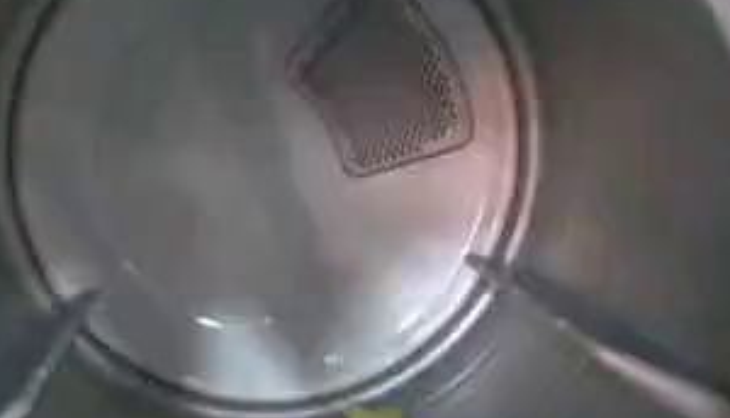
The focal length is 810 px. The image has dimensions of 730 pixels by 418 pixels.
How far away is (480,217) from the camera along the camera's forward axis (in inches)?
38.01

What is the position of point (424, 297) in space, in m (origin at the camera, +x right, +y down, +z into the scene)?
(0.066, 0.105, 0.973)

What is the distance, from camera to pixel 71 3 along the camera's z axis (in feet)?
2.763

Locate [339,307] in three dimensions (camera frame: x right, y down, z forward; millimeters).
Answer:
(-34, 117, 967)

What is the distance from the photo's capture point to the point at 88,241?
894 millimetres

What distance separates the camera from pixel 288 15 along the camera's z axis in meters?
0.887

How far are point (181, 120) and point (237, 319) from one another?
246 mm

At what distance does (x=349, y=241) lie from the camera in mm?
954

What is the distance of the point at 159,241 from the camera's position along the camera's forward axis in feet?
3.017

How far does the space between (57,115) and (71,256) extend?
161 mm

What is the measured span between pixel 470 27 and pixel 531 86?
9.3cm

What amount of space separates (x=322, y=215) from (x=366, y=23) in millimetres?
224

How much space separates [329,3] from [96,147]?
0.308 m

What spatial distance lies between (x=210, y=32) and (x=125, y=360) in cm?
38.1

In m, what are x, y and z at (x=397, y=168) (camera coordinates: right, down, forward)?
(0.034, -0.046, 0.943)

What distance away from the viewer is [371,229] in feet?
3.129

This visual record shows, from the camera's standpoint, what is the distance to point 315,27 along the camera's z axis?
0.895 meters

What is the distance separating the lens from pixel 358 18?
0.900m
